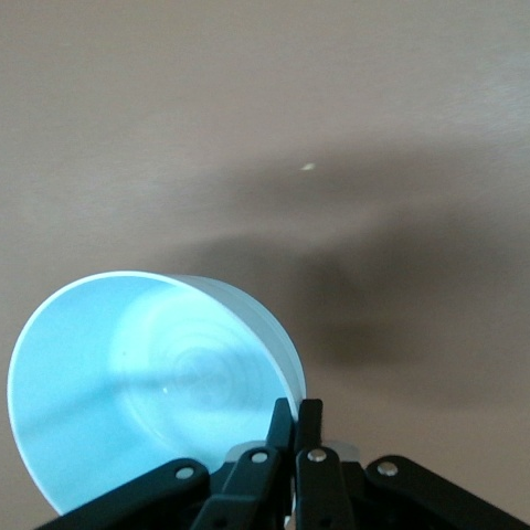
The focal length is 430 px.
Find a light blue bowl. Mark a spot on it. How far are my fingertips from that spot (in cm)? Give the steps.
Where the fingertips would meet: pixel (299, 422), depth ≈ 16.4 cm
Light blue bowl: pixel (141, 370), depth ≈ 20.4 cm
Forward = object depth - fingertip depth = 20.4 - 16.4 = 4.0 cm
Right of the fingertips ≈ -7.8 cm
Down from the fingertips ≈ -1.0 cm
Total distance = sqrt(forward^2 + right^2 + down^2) = sqrt(4.0^2 + (-7.8)^2 + (-1.0)^2) = 8.8 cm
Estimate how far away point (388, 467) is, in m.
0.109
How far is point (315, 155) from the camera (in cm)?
23.9
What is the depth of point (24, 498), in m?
0.395
